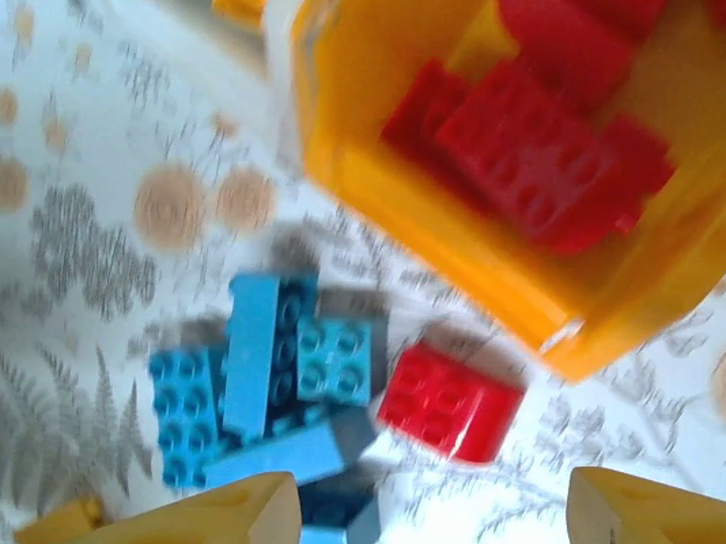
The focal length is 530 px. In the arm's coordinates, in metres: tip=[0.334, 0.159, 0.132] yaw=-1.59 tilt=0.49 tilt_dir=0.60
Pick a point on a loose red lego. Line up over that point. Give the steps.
Loose red lego: at (450, 400)
Where the gripper would land: (521, 370)
Gap right in the picture: about -0.023 m
Gap up in the picture: about -0.008 m
Picture right, in the arm's axes = (cos(yaw), sin(yaw)) = (cos(-1.59), sin(-1.59)) = (-0.019, -1.000)
Picture up, in the arm's axes = (-sin(yaw), cos(yaw)) = (1.000, -0.019)
Move = gap right * picture right + gap up * picture up = -0.023 * (-0.019, -1.000) + (-0.008) * (1.000, -0.019) = (-0.008, 0.023) m
Target = tip + move = (0.334, 0.159) + (-0.008, 0.023) = (0.326, 0.182) m
Length of the move = sqrt((-0.008)^2 + 0.023^2) = 0.024 m
Lined up already (within 0.02 m)? 0.024 >= 0.02, so no
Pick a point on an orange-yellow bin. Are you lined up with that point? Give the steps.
Orange-yellow bin: at (435, 226)
Where the gripper would land: (521, 370)
Gap right in the picture: about -0.020 m
Gap up in the picture: about 0.053 m
Picture right, in the arm's axes = (cos(yaw), sin(yaw)) = (cos(-1.59), sin(-1.59)) = (-0.019, -1.000)
Picture up, in the arm's axes = (-sin(yaw), cos(yaw)) = (1.000, -0.019)
Move = gap right * picture right + gap up * picture up = -0.020 * (-0.019, -1.000) + 0.053 * (1.000, -0.019) = (0.053, 0.019) m
Target = tip + move = (0.334, 0.159) + (0.053, 0.019) = (0.387, 0.178) m
Length of the move = sqrt(0.053^2 + 0.019^2) = 0.056 m
Lined up (within 0.02 m)? 0.056 >= 0.02, so no
